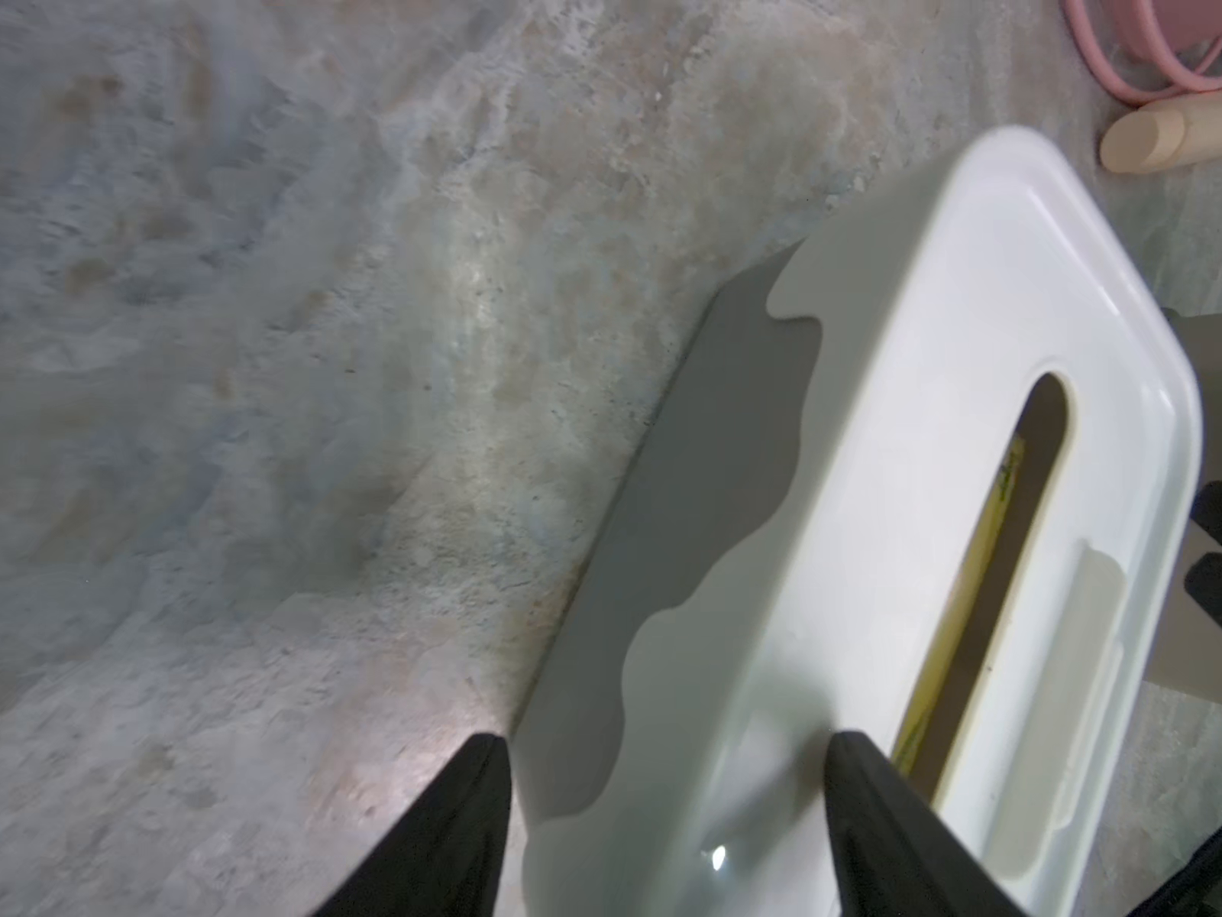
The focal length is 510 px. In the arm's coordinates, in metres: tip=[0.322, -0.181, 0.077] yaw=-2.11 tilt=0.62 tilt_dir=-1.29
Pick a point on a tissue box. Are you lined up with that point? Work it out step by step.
Tissue box: pixel (934, 332)
Going straight down, the gripper lands at: (666, 759)
Error right in the image: about 0.053 m
Error up in the image: about 0.076 m
Image right, in the arm's axes = (cos(yaw), sin(yaw)) = (cos(-2.11), sin(-2.11)) = (-0.513, -0.858)
Image up, in the arm's axes = (-sin(yaw), cos(yaw)) = (0.858, -0.513)
Move = error right * image right + error up * image up = 0.053 * (-0.513, -0.858) + 0.076 * (0.858, -0.513) = (0.038, -0.084) m
Target = tip + move = (0.322, -0.181) + (0.038, -0.084) = (0.360, -0.265) m
Distance to move = sqrt(0.038^2 + (-0.084)^2) = 0.092 m
Lined up (within 0.02 m)? 0.092 >= 0.02, so no
